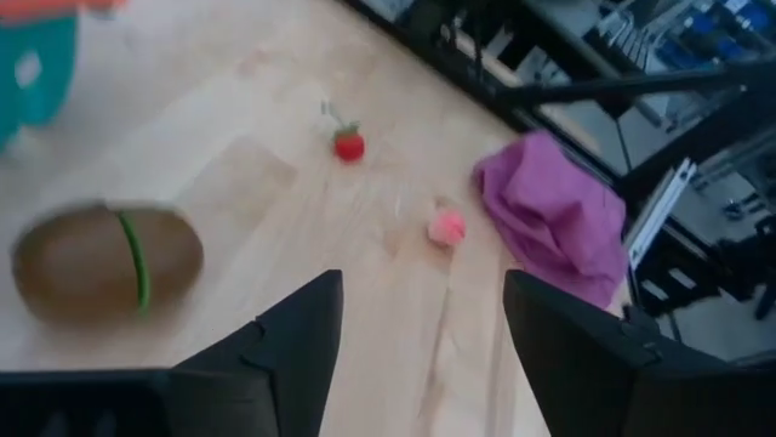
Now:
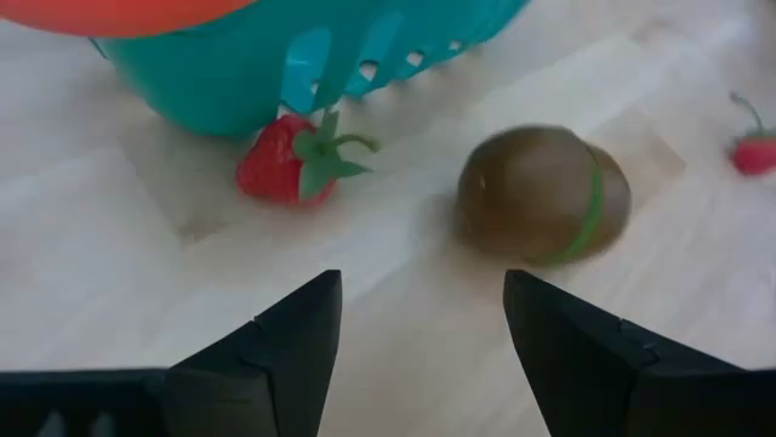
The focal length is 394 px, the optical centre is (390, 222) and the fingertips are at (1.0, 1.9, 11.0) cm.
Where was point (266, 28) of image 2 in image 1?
out of view
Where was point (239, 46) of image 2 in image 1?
out of view
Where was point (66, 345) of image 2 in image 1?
out of view
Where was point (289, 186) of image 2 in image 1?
out of view
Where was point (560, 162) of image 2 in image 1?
[93, 238]
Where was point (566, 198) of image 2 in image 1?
[110, 268]
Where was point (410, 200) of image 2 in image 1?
out of view
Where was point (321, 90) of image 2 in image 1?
out of view
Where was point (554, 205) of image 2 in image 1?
[100, 277]
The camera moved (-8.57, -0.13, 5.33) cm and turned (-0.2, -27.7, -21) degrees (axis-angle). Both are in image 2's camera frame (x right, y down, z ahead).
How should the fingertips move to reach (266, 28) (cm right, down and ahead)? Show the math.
Match in image 1: out of view, so can't triangulate
Depth ≈ 10.2 cm
Right of the camera = (x − centre x) × depth ÷ focal length = (266 − 390) × 10.2 ÷ 394 = -3.2 cm
Down from the camera = (y − centre y) × depth ÷ focal length = (28 − 222) × 10.2 ÷ 394 = -5.0 cm
Offset = (right, down, depth) − fingertips = (-3.2, -5.0, 10.2) − (1.0, 1.9, 11.0) = (-4.2, -6.9, -0.8) cm
Between the fingers? no
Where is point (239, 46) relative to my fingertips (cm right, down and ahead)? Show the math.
Match in image 1: out of view, so can't triangulate
Depth ≈ 10.4 cm
Right of the camera = (x − centre x) × depth ÷ focal length = (239 − 390) × 10.4 ÷ 394 = -4.0 cm
Down from the camera = (y − centre y) × depth ÷ focal length = (46 − 222) × 10.4 ÷ 394 = -4.6 cm
Offset = (right, down, depth) − fingertips = (-4.0, -4.6, 10.4) − (1.0, 1.9, 11.0) = (-5.0, -6.5, -0.6) cm
Between the fingers? no
